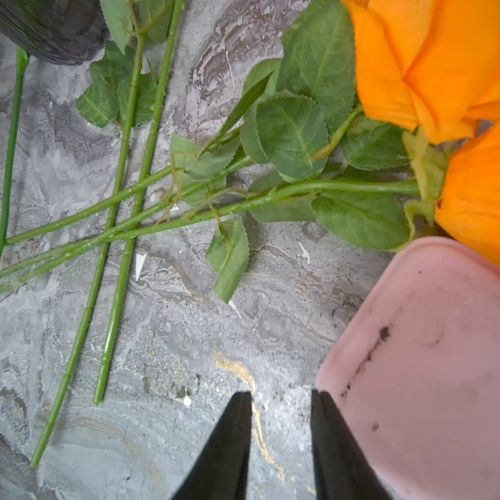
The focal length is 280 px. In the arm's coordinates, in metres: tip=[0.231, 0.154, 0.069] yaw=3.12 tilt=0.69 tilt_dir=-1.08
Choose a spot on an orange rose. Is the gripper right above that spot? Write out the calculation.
Orange rose: pixel (439, 75)
Going straight down, the gripper lands at: (313, 375)
Error right in the picture ≈ 0.052 m
Error up in the picture ≈ 0.100 m
Picture right, in the arm's axes = (cos(yaw), sin(yaw)) = (cos(3.12), sin(3.12)) = (-1.000, 0.022)
Picture up, in the arm's axes = (-sin(yaw), cos(yaw)) = (-0.022, -1.000)
Move = error right × picture right + error up × picture up = 0.052 × (-1.000, 0.022) + 0.100 × (-0.022, -1.000) = (-0.054, -0.099) m
Goal = tip + move = (0.231, 0.154) + (-0.054, -0.099) = (0.177, 0.055) m
Length of the move = √((-0.054)² + (-0.099)²) = 0.113 m
Lined up (within 0.02 m)? 0.113 ≥ 0.02, so no
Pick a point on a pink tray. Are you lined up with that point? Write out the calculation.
Pink tray: pixel (497, 400)
Going straight down, the gripper lands at: (313, 375)
Error right in the picture ≈ 0.068 m
Error up in the picture ≈ 0.000 m
Picture right, in the arm's axes = (cos(yaw), sin(yaw)) = (cos(3.12), sin(3.12)) = (-1.000, 0.022)
Picture up, in the arm's axes = (-sin(yaw), cos(yaw)) = (-0.022, -1.000)
Move = error right × picture right + error up × picture up = 0.068 × (-1.000, 0.022) + 0.000 × (-0.022, -1.000) = (-0.068, 0.001) m
Goal = tip + move = (0.231, 0.154) + (-0.068, 0.001) = (0.163, 0.155) m
Length of the move = √((-0.068)² + 0.001²) = 0.068 m
Lined up (within 0.02 m)? 0.068 ≥ 0.02, so no
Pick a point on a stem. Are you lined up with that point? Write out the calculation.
Stem: pixel (22, 59)
Going straight down, the gripper lands at: (313, 375)
Error right in the picture ≈ -0.283 m
Error up in the picture ≈ 0.233 m
Picture right, in the arm's axes = (cos(yaw), sin(yaw)) = (cos(3.12), sin(3.12)) = (-1.000, 0.022)
Picture up, in the arm's axes = (-sin(yaw), cos(yaw)) = (-0.022, -1.000)
Move = error right × picture right + error up × picture up = -0.283 × (-1.000, 0.022) + 0.233 × (-0.022, -1.000) = (0.278, -0.239) m
Goal = tip + move = (0.231, 0.154) + (0.278, -0.239) = (0.509, -0.085) m
Length of the move = √(0.278² + (-0.239)²) = 0.367 m
Lined up (within 0.02 m)? 0.367 ≥ 0.02, so no
